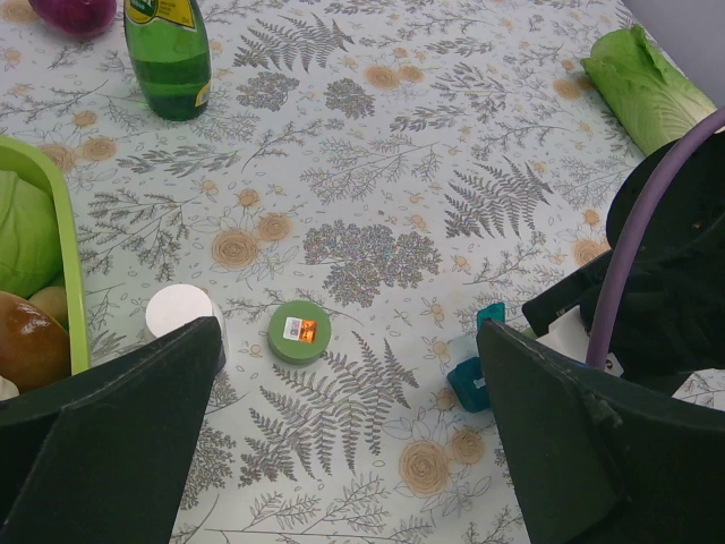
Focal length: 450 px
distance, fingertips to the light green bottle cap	8.1 inches
